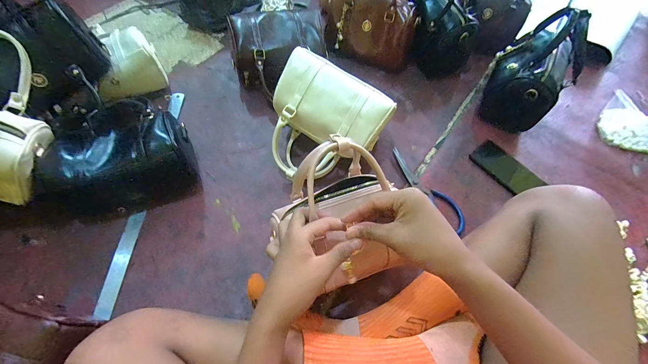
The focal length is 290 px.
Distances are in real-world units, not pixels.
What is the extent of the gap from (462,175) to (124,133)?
0.71 meters

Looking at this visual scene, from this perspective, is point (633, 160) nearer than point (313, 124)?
No

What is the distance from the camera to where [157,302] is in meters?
0.49

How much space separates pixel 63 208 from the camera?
1.750 ft

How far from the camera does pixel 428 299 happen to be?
1.407 feet

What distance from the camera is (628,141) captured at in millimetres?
737

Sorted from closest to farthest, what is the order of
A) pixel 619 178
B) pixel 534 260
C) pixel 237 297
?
pixel 534 260 → pixel 237 297 → pixel 619 178

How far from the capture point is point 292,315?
29.5 cm

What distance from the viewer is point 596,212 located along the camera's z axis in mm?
406

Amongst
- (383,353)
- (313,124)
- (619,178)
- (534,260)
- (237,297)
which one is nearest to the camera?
(383,353)

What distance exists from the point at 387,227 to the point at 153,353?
10.96 inches

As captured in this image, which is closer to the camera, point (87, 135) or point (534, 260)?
point (534, 260)

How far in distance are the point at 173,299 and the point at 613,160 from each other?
100.7 cm

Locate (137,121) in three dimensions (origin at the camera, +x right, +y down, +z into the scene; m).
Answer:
(-0.369, -0.120, 0.579)

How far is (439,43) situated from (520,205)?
18.92 inches

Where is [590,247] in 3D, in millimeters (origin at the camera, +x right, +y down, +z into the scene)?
(362, 89, 396)

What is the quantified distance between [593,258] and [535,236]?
0.07 metres

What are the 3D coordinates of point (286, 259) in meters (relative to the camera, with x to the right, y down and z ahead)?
(-0.040, 0.083, 0.313)

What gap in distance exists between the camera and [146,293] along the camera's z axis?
1.651 feet

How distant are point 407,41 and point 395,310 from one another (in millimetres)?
632

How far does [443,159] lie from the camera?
67.5 centimetres

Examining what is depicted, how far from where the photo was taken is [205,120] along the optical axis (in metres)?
0.71
